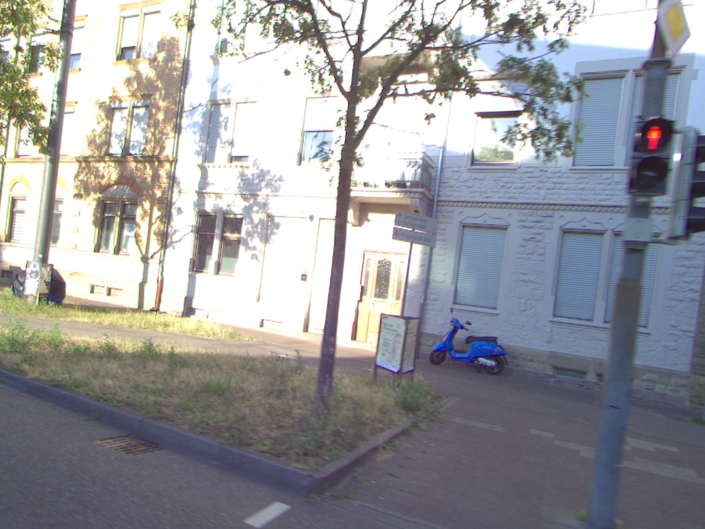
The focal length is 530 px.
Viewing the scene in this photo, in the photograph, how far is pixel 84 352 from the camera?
24.7ft

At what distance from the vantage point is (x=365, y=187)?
15.3 meters

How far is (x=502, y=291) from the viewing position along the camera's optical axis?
537 inches

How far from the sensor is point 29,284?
13337 millimetres

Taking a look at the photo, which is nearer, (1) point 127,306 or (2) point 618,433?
(2) point 618,433

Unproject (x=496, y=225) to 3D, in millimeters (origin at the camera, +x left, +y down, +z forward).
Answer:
(-3570, -927, 13931)

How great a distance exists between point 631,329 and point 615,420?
70 centimetres

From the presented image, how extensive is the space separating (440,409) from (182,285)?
39.1 feet

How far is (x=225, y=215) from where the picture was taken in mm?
17299

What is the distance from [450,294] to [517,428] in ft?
22.3

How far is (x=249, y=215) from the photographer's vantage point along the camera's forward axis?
54.9 feet

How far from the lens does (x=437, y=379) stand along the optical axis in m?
11.0

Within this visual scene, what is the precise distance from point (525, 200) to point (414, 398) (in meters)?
7.86

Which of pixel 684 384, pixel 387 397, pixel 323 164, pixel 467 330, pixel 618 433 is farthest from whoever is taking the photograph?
pixel 467 330

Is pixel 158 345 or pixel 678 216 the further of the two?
pixel 158 345

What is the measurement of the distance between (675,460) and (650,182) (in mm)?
4431

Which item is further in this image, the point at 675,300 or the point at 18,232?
the point at 18,232

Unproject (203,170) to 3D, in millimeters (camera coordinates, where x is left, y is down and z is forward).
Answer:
(4991, -3033, 17529)

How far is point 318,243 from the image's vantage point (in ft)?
52.2

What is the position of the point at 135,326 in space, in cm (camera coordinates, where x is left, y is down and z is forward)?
(511, 138, 1197)

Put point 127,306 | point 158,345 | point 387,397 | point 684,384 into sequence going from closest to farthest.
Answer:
point 387,397, point 158,345, point 684,384, point 127,306

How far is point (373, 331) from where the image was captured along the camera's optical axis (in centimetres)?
1498

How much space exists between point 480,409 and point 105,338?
263 inches
